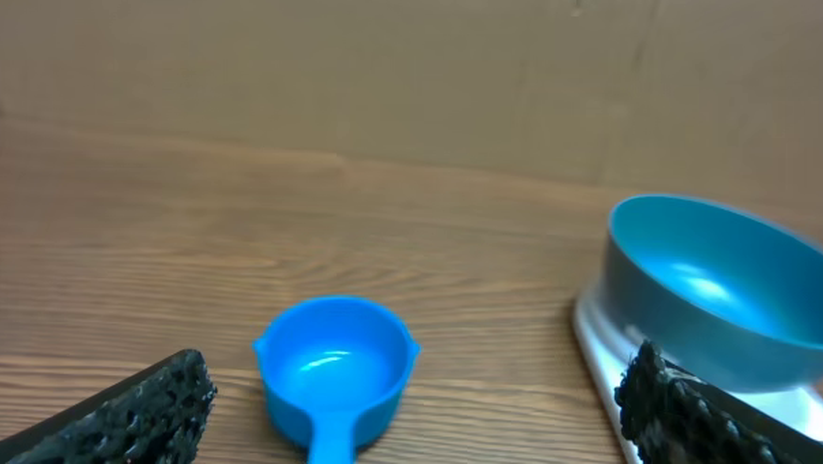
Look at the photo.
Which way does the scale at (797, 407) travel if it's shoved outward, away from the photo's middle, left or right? right
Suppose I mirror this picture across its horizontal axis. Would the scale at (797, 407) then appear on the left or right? right
